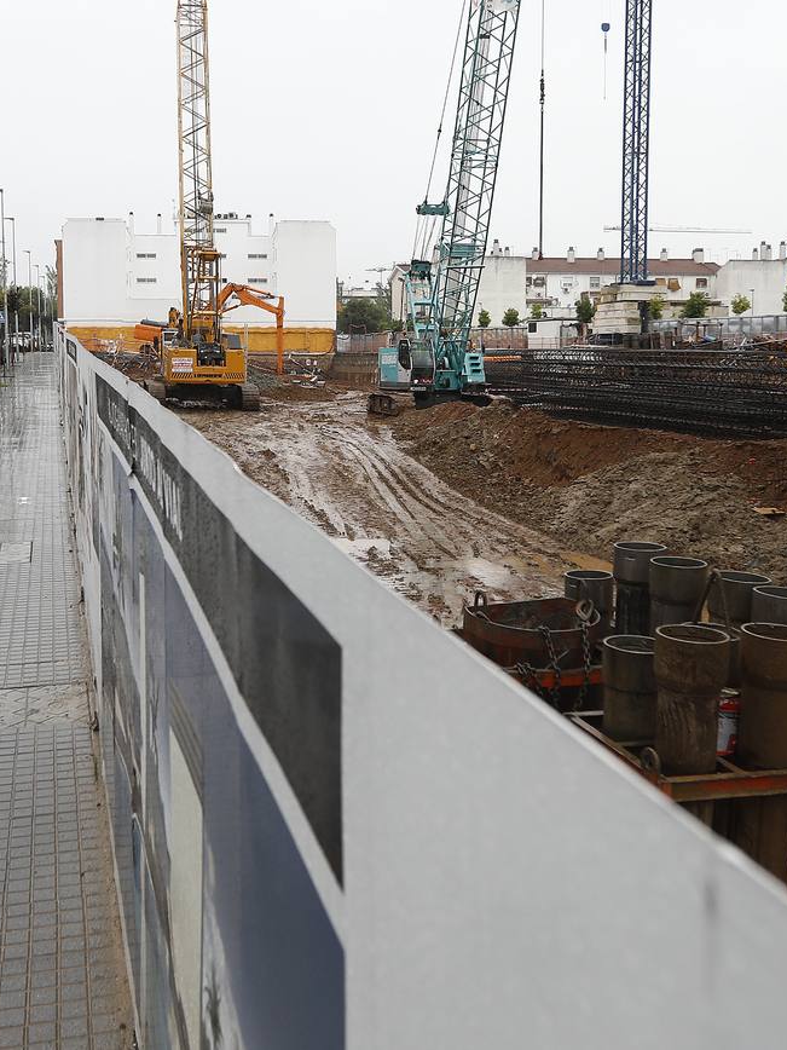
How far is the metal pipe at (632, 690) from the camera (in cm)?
322.3
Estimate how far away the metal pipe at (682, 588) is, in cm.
381.4
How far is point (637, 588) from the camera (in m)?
4.188
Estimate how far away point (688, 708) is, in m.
2.975
